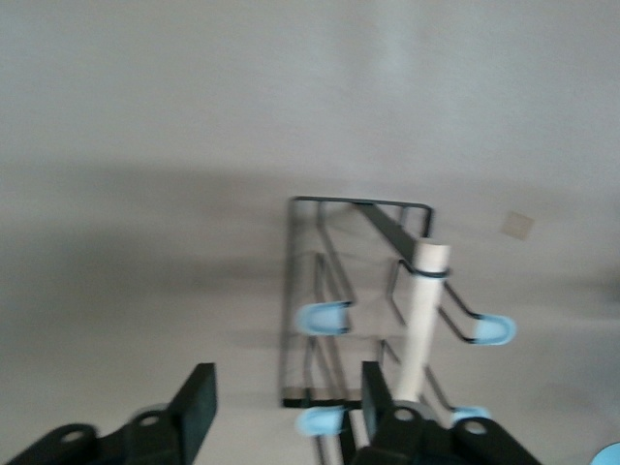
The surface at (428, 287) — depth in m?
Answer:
approximately 0.195 m
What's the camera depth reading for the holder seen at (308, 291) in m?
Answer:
approximately 0.378 m
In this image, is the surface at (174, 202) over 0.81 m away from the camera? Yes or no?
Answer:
no
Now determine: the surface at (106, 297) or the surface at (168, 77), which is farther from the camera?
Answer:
the surface at (106, 297)
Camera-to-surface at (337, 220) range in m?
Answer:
approximately 0.358 m
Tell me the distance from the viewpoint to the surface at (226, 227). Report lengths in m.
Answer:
approximately 0.355 m
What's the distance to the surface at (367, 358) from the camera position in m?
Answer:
approximately 0.405 m
